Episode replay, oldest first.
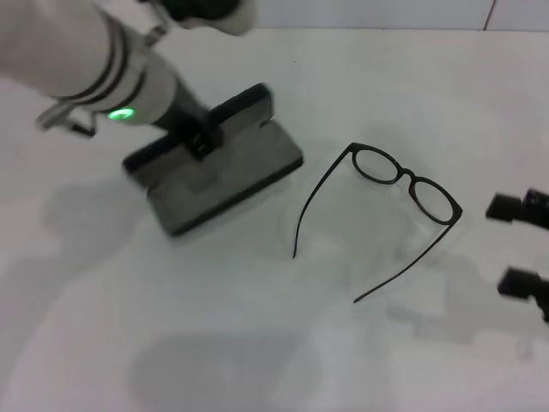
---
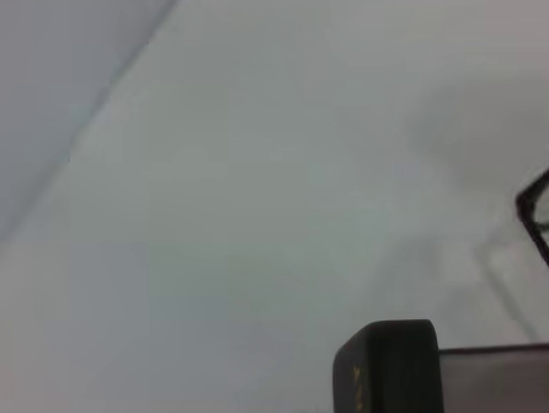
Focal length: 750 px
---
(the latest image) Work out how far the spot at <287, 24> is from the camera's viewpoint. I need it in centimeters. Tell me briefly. Looks like 44 centimeters.
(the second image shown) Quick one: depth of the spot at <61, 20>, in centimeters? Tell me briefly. Estimated at 38 centimeters.
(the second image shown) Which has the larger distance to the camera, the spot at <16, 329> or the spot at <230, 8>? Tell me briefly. Farther: the spot at <230, 8>
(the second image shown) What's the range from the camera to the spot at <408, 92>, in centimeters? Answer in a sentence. I'd estimate 40 centimeters.
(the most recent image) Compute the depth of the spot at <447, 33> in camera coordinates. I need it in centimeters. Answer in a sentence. The camera is 41 centimeters from the spot at <447, 33>.
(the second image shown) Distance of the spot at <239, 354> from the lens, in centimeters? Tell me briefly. About 35 centimeters from the camera.
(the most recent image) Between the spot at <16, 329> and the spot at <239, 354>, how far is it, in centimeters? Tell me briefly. 12 centimeters or so.
